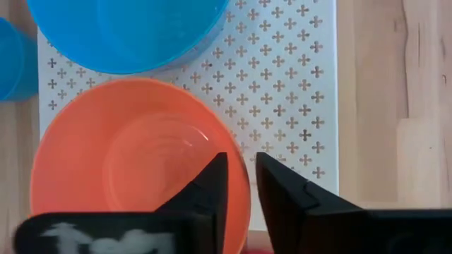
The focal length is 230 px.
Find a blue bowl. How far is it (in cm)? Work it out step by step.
Pixel: (22, 81)
Endpoints: (19, 31), (19, 100)
Size in pixels = 100 - 31 = 69 px
Physical size ≈ 8.9 cm
Distance = focal length · physical size / size in pixels = 230 · 8.9 / 69 = 29.7 cm
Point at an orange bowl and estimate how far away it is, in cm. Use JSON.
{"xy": [135, 137], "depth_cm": 14.7}
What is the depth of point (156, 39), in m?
0.149
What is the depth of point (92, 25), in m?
0.144
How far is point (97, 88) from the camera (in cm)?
11.6
